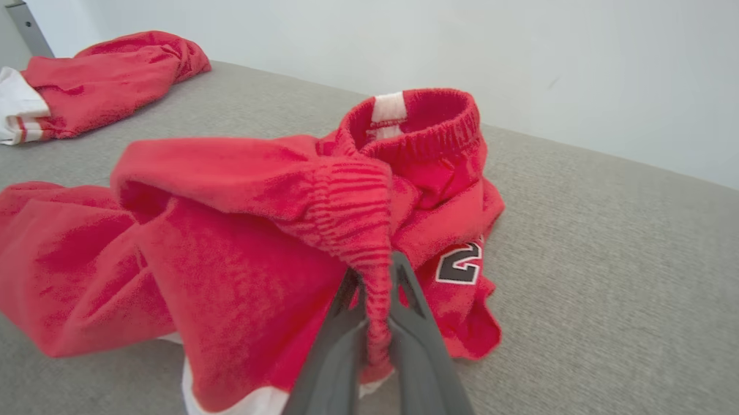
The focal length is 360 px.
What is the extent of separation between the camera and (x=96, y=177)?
275 millimetres

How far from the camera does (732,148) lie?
1.257 feet

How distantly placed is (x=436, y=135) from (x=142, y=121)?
0.969ft

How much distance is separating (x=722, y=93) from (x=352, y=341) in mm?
510

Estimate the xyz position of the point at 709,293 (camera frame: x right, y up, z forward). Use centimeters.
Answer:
(17.8, -4.4, 16.8)

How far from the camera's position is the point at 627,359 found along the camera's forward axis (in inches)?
5.59

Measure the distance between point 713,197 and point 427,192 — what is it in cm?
22.9

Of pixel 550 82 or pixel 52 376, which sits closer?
pixel 52 376

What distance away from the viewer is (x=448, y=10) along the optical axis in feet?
1.627

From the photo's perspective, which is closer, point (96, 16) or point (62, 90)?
point (62, 90)

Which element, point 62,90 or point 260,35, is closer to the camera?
point 62,90

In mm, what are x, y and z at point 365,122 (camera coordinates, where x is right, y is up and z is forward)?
(-2, 46, 204)

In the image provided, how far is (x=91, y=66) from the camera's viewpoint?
393 millimetres

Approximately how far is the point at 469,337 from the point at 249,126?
0.260 metres

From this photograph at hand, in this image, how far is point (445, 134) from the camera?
0.176m

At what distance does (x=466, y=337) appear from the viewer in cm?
15.5

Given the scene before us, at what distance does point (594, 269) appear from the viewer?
0.604 ft
